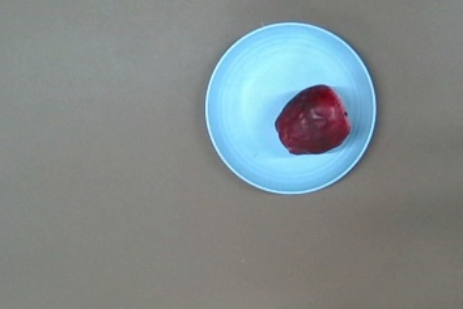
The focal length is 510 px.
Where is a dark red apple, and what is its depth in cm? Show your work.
Position in the image: (311, 125)
Opposite edges: (280, 138), (343, 106)
Size in pixels = sqrt((343 - 280)**2 + (138 - 106)**2) = 71 px
Physical size ~ 7.9 cm
Depth = focal length * physical size / size in pixels = 510 * 7.9 / 71 = 56.7 cm
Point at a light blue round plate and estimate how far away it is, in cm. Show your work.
Position in the image: (280, 59)
Opposite edges: (205, 108), (376, 108)
Size in pixels = 376 - 205 = 171 px
Physical size ~ 19.9 cm
Depth = focal length * physical size / size in pixels = 510 * 19.9 / 171 = 59.4 cm
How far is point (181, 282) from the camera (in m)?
0.659
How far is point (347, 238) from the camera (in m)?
0.639
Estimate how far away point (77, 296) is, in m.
0.669
